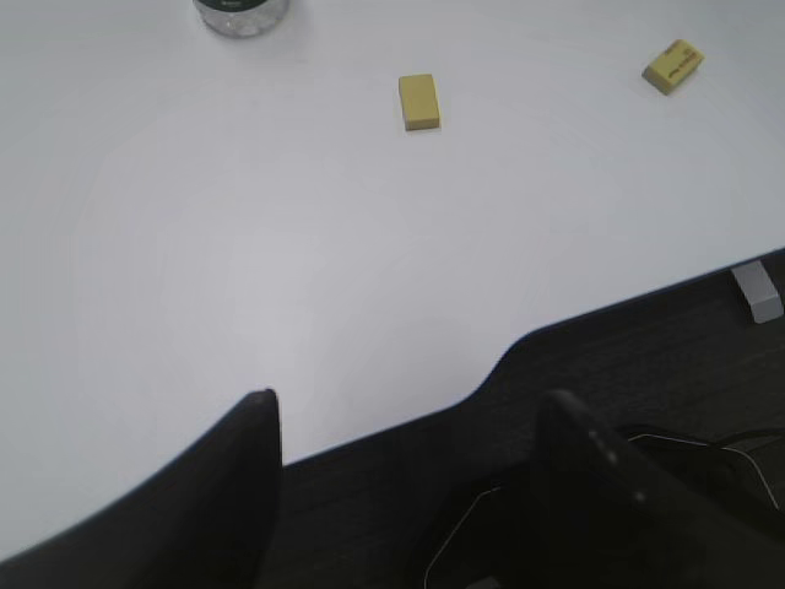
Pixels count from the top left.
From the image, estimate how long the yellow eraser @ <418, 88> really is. ~3.5cm
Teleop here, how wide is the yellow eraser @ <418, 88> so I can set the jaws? ~2.1cm
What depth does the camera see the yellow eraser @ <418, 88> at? ~37.4cm
